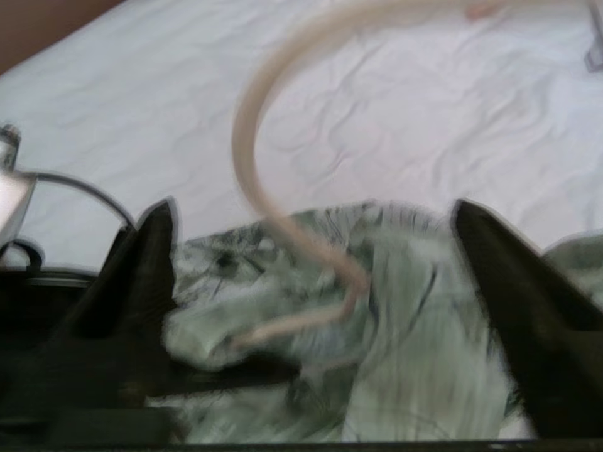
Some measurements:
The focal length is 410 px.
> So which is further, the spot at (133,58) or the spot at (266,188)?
spot at (133,58)
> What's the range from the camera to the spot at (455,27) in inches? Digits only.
24.5
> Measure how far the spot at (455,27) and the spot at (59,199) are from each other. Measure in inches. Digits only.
25.5
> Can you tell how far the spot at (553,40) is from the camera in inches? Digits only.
23.3
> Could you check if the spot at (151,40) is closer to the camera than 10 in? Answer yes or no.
no
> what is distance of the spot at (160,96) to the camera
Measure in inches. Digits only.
25.0
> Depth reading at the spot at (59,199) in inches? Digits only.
23.1
